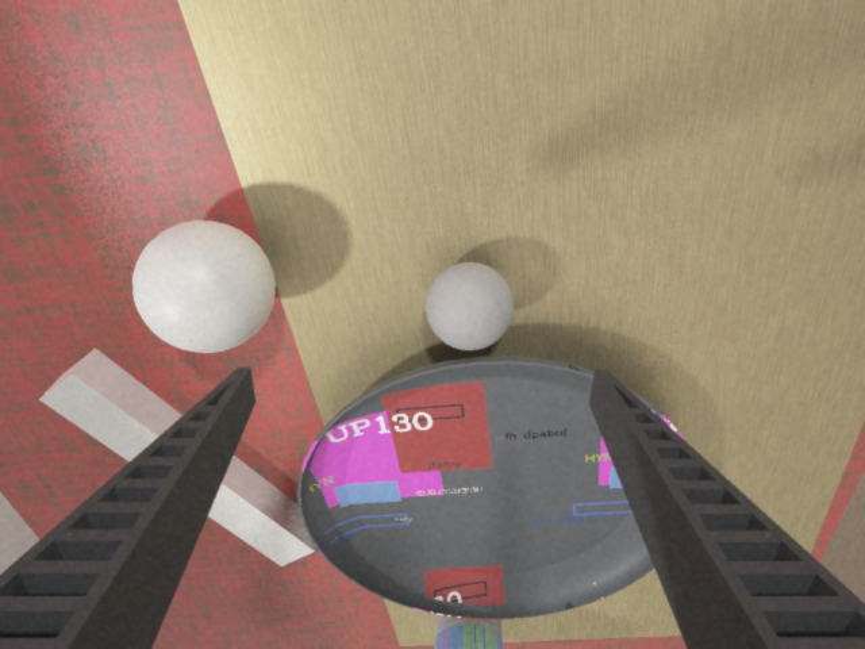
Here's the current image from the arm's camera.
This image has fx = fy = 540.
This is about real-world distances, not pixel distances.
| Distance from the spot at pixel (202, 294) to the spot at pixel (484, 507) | 22.4 centimetres |
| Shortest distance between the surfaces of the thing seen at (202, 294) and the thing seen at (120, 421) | 7.4 centimetres |
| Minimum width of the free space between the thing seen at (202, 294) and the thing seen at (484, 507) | 6.1 centimetres |
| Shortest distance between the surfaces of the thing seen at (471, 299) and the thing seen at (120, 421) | 16.7 centimetres |
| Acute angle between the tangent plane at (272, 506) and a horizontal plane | 90 deg |
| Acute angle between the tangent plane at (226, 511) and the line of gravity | 90 deg |
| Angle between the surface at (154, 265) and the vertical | 39 deg |
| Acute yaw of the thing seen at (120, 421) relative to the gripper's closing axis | 53 deg |
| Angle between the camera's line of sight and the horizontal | 56 deg |
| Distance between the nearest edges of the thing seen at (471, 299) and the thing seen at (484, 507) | 0.9 centimetres |
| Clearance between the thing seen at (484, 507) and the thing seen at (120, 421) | 0.7 centimetres |
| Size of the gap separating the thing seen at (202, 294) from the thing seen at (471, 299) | 6.7 centimetres |
